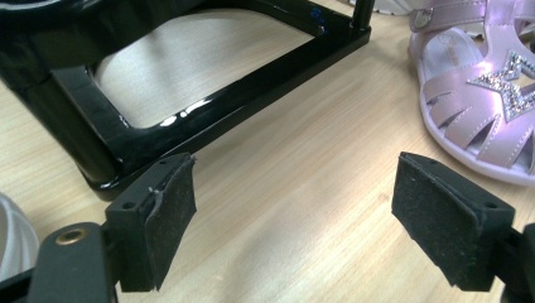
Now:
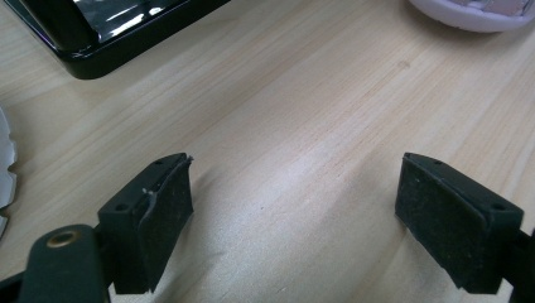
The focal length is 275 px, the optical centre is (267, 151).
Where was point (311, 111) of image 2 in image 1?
[297, 244]
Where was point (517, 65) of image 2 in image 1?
hidden
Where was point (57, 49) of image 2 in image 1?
[89, 181]
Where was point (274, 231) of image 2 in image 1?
out of view
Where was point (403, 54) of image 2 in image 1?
[383, 187]
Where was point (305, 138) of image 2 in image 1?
[290, 272]
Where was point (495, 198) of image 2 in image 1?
on the gripper
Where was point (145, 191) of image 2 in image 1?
on the gripper
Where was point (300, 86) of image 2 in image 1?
[290, 217]
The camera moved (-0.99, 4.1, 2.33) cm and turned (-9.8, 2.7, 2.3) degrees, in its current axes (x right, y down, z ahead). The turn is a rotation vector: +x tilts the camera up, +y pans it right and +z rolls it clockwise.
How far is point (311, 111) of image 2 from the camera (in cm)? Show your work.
Match in image 1: (297, 244)
Lens distortion: small
With the camera's turn undone = (297, 244) rotated by (9.8, -2.7, -2.3) degrees = (286, 193)
Parallax in y = 193 − 111 = 82 px
Pixels from centre = 193 − 151 = 42 px
Depth = (focal length × move down − pixels from centre × move ahead) / parallax = (275 × 4.1 − 42 × 2.33) / 82 = (1127.5 − 97.86) / 82 = 1029.64 / 82 = 12.6 cm
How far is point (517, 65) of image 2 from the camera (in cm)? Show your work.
Match in image 1: hidden, so can't triangulate
Depth ≈ 14.0 cm
